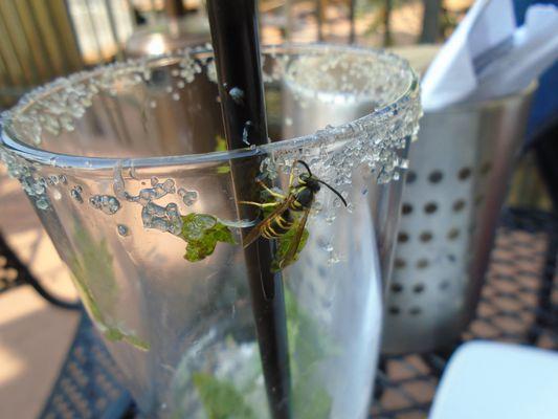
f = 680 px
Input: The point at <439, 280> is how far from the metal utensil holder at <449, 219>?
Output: 3.9 centimeters.
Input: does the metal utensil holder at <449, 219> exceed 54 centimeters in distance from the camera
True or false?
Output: False.
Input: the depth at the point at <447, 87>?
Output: 29.4 centimeters.
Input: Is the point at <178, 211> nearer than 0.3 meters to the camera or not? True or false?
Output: True.
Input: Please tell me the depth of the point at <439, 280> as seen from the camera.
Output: 35.8 centimeters.
